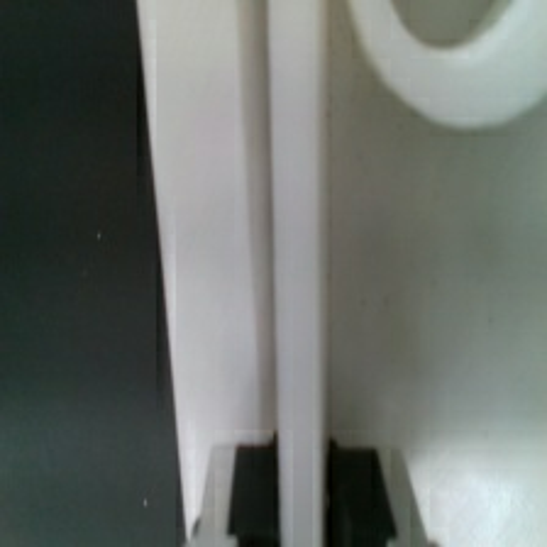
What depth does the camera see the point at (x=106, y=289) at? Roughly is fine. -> The depth is 13 cm.
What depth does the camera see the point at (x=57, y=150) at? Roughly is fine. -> The depth is 13 cm.
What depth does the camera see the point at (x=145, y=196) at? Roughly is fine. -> The depth is 12 cm.
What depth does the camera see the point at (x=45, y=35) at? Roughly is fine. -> The depth is 12 cm.
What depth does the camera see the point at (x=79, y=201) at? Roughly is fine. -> The depth is 13 cm.
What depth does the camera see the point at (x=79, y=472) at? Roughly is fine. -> The depth is 14 cm.
